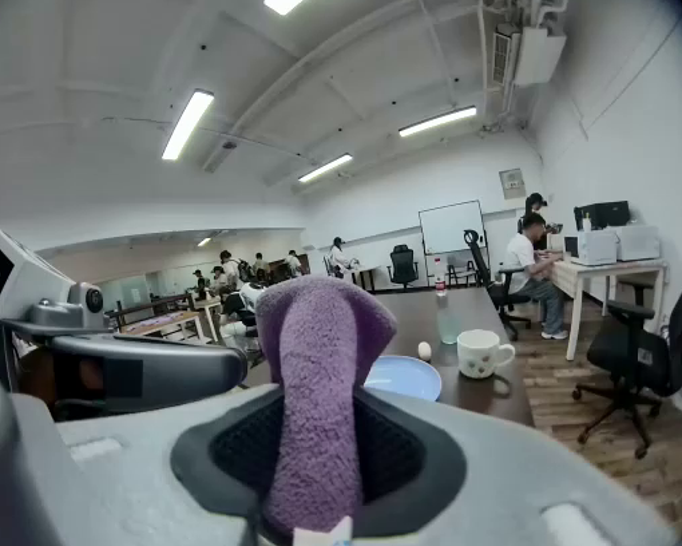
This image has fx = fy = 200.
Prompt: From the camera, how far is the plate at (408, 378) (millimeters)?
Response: I'd estimate 478 millimeters.

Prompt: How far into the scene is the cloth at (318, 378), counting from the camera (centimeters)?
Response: That's 8 centimeters.

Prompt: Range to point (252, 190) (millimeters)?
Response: Point (252, 190) sits about 4312 millimeters away.

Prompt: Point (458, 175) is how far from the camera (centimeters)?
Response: I'd say 392 centimeters.

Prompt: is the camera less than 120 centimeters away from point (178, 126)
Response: no

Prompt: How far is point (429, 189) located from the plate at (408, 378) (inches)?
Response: Just about 183 inches.

